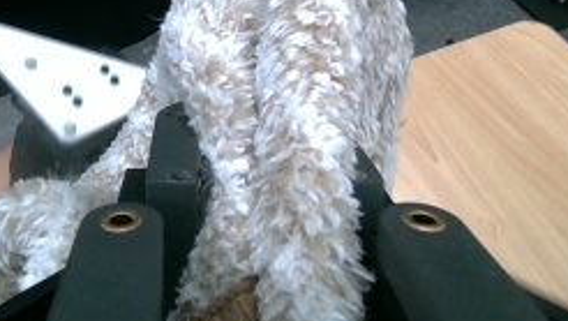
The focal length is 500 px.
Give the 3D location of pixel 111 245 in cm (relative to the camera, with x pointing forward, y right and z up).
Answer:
(6.6, -2.3, -1.2)

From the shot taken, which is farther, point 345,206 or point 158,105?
point 158,105

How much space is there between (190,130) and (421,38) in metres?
1.469

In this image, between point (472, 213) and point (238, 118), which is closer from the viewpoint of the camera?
point (238, 118)

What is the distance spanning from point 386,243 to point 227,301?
0.024 m

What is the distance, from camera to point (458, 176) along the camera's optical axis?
503mm

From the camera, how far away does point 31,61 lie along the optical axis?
0.202m

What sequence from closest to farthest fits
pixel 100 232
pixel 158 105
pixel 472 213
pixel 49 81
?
pixel 100 232
pixel 158 105
pixel 49 81
pixel 472 213

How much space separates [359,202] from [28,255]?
0.060 meters

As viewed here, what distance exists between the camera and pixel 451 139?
1.721ft

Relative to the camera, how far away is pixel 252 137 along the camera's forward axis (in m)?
0.084

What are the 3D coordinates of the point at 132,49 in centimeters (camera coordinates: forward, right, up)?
(133.2, -42.0, 30.7)

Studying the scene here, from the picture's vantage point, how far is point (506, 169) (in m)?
0.504

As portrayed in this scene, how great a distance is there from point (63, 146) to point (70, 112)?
1.5cm

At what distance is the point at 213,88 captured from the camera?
8.6 cm

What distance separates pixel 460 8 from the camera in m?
1.516

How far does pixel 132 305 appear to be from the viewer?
0.056m

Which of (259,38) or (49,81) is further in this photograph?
(49,81)

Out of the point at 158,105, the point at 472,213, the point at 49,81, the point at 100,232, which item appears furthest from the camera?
the point at 472,213

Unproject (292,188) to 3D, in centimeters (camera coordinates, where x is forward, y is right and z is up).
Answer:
(7.5, 0.1, -0.4)

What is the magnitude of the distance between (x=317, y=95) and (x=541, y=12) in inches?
62.32

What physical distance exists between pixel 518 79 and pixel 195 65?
541 millimetres

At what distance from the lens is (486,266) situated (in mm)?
69
